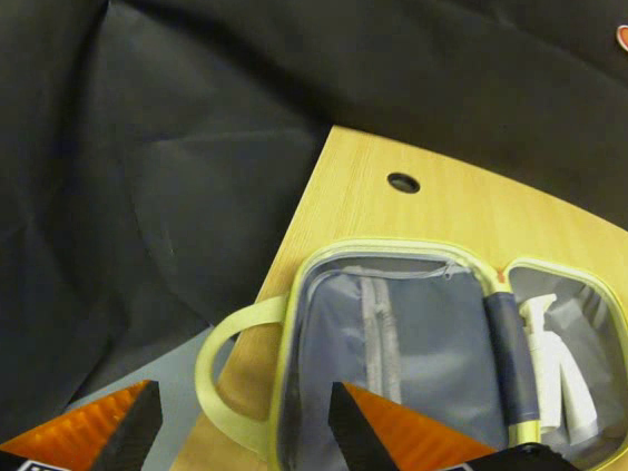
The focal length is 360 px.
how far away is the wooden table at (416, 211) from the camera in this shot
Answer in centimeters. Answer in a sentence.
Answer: The depth of the wooden table at (416, 211) is 54.0 centimeters.
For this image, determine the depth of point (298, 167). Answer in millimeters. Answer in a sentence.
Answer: The estimated depth of point (298, 167) from the camera is 736 millimeters.
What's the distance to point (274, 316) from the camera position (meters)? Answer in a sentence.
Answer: In camera coordinates, point (274, 316) has a depth of 0.320 meters.
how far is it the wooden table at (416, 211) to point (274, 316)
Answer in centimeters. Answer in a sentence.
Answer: distance from the wooden table at (416, 211) to point (274, 316) is roughly 32.3 centimeters
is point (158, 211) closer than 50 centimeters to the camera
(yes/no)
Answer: No.
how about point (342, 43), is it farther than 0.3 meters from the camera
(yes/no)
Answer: Yes.
